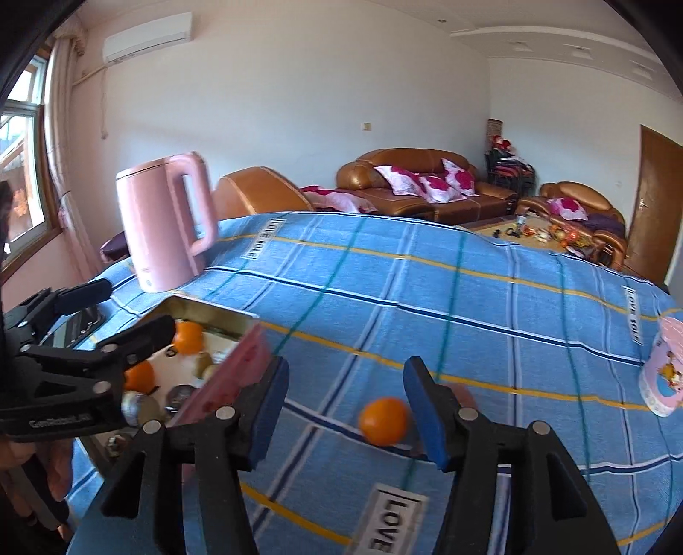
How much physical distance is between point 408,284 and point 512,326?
138 mm

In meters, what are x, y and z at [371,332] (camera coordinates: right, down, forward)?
(0.027, 0.040, 0.268)

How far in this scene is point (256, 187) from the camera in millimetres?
1114

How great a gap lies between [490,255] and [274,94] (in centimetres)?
238.4

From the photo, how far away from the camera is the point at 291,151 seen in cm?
212.3

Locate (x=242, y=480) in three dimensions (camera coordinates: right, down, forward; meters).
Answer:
(-0.072, 0.132, 0.141)

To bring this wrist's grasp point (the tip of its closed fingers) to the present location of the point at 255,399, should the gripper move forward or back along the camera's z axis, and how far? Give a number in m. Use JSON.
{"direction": "back", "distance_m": 0.046}

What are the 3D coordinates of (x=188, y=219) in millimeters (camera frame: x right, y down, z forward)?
(-255, -122, 361)

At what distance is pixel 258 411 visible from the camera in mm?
76

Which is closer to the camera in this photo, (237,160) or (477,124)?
(237,160)

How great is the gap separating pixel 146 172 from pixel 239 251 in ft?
0.707

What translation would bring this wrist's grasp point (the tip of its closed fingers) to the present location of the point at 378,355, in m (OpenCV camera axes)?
(0.031, 0.022, 0.113)

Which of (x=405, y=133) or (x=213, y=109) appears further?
(x=405, y=133)

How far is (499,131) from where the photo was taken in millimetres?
3106

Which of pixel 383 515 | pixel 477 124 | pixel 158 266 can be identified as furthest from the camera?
pixel 477 124

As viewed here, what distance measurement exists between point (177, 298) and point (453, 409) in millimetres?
305

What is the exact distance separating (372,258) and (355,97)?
2.632m

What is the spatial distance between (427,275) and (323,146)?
240.0 centimetres

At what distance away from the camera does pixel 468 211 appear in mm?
2224

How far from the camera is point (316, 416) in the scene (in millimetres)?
192

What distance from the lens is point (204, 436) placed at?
0.199 feet

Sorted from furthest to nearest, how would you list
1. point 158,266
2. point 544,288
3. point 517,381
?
point 158,266 > point 544,288 > point 517,381

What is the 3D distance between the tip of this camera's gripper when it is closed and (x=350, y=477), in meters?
0.090

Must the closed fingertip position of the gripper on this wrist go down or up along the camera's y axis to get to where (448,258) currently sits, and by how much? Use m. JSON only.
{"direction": "up", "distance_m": 0.084}

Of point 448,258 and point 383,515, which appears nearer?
point 383,515

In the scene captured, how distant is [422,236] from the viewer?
35.9cm

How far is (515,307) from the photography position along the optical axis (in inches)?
10.57
